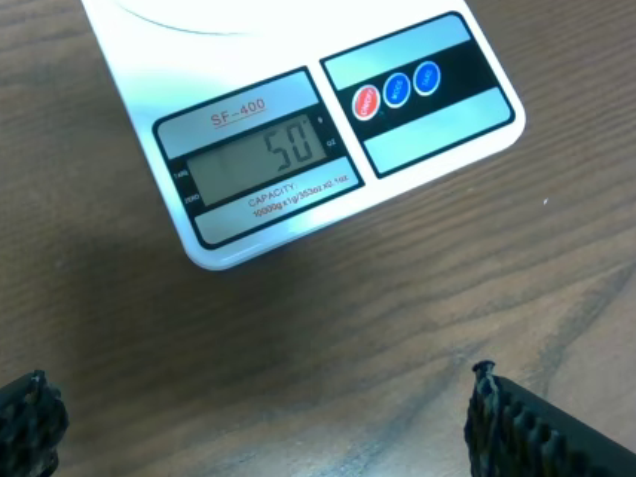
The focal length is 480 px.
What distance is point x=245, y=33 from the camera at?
roughly 19.6 cm
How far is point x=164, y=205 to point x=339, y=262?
roughly 7.6 cm
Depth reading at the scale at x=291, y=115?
roughly 19.3 cm
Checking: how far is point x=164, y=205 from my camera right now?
roughly 19.4 cm
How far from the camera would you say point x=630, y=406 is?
roughly 19.8 cm
